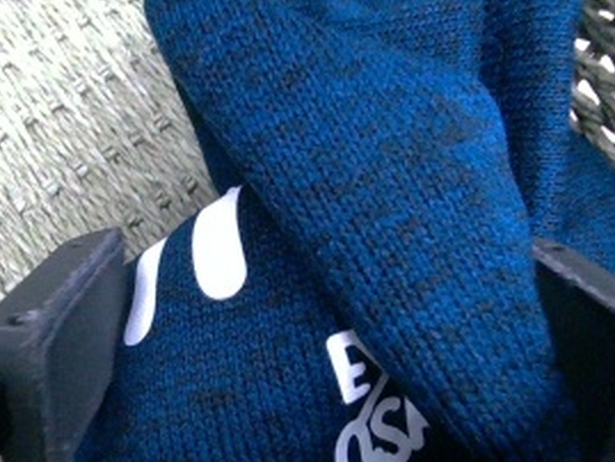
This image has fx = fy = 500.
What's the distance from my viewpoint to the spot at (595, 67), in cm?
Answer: roughly 13.7 cm
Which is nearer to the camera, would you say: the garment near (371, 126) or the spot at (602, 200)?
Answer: the garment near (371, 126)
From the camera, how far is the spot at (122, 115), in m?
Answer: roughly 0.164 m
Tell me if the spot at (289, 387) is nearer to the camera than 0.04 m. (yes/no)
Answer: no
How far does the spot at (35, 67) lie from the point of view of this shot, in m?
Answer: roughly 0.165 m
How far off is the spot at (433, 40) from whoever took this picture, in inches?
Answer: roughly 3.7 in
